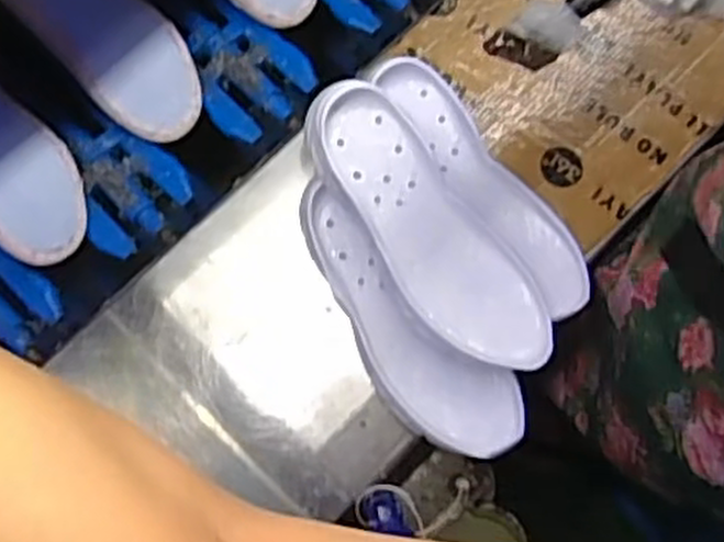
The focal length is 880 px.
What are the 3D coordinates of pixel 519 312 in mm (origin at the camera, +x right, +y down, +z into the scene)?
(111, 29, 617)

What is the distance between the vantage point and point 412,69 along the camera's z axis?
66.1 centimetres

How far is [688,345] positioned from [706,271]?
54 mm

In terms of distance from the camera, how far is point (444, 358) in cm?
64.3

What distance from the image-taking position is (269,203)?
68.3cm

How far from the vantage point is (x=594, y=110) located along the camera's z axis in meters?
0.690

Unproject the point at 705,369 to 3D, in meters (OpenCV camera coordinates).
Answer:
(0.203, 0.058, 0.514)

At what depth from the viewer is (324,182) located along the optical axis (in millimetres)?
627

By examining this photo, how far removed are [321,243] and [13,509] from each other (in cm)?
42.1

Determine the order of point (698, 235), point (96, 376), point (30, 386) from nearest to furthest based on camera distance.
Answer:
1. point (30, 386)
2. point (698, 235)
3. point (96, 376)

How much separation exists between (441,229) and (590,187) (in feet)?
0.458

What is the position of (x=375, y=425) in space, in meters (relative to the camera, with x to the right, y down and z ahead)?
(0.010, 0.112, 0.647)

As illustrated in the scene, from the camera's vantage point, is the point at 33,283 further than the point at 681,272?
Yes

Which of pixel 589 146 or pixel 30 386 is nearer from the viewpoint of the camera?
pixel 30 386

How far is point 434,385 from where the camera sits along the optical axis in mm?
637

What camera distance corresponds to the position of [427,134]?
2.193ft

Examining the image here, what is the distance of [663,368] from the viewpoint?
576mm

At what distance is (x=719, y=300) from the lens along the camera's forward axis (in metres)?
0.490

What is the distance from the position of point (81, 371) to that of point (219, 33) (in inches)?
11.82

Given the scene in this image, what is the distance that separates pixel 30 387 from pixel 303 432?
0.397m

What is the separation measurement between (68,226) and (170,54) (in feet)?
0.524

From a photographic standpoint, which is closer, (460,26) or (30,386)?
(30,386)

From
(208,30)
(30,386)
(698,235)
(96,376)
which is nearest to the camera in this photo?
(30,386)
